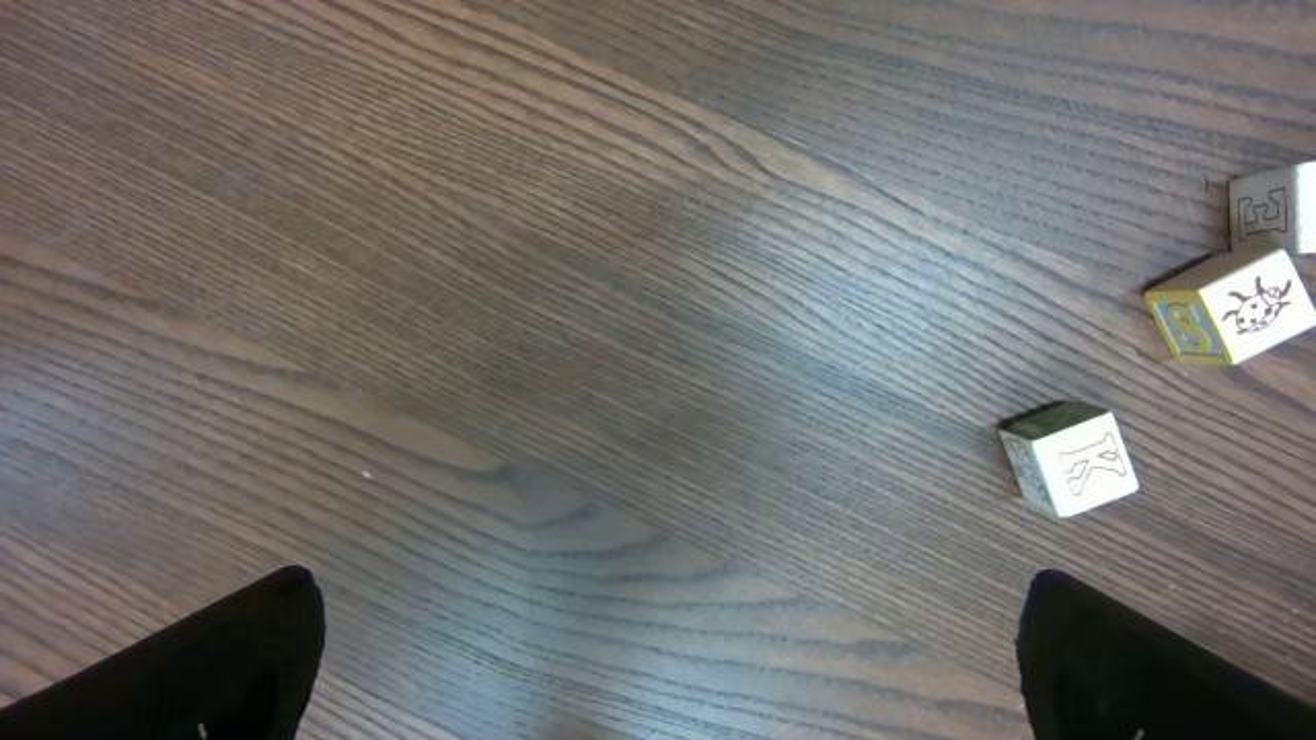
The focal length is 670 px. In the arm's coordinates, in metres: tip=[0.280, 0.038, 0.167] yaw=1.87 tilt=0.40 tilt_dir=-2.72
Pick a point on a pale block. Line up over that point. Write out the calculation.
Pale block: pixel (1271, 196)
Spot straight below the gripper: (680, 429)
Gap right in the picture: about 0.207 m
Gap up in the picture: about 0.090 m
Picture right, in the arm's axes = (cos(yaw), sin(yaw)) = (cos(1.87), sin(1.87)) = (-0.295, 0.956)
Picture up, in the arm's axes = (-sin(yaw), cos(yaw)) = (-0.956, -0.295)
Move = gap right * picture right + gap up * picture up = 0.207 * (-0.295, 0.956) + 0.090 * (-0.956, -0.295) = (-0.147, 0.171) m
Goal = tip + move = (0.280, 0.038) + (-0.147, 0.171) = (0.133, 0.209) m
Distance to move = sqrt((-0.147)^2 + 0.171^2) = 0.225 m
Lined up already (within 0.02 m)? 0.225 >= 0.02, so no
